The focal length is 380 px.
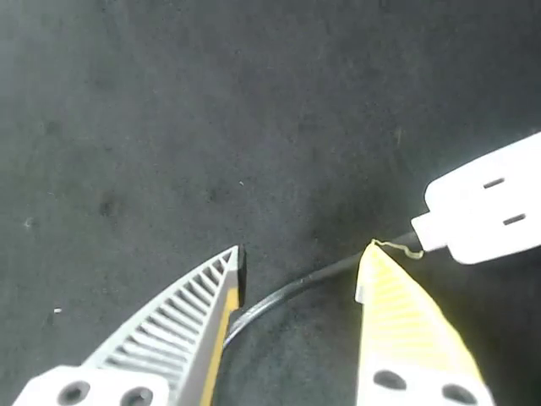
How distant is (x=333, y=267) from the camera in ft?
0.54

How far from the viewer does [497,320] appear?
0.444 feet

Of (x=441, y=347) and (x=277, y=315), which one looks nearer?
(x=441, y=347)

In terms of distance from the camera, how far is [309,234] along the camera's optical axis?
17.2 cm

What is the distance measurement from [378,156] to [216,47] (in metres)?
0.11

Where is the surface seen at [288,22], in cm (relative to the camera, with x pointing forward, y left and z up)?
(19.5, -1.0, 9.3)

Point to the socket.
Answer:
(486, 203)

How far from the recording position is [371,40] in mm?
172

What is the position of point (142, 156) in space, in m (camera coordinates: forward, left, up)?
(0.228, 0.076, 0.029)

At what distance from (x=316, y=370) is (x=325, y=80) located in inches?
5.10

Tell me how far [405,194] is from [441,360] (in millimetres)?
84

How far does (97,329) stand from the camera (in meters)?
0.22

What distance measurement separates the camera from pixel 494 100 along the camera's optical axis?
0.476 feet

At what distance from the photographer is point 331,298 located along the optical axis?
164 millimetres

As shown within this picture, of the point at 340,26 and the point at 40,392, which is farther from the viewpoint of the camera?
the point at 340,26

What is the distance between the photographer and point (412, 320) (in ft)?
0.31

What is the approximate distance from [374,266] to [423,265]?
3.8 cm

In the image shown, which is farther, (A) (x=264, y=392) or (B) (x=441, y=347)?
(A) (x=264, y=392)
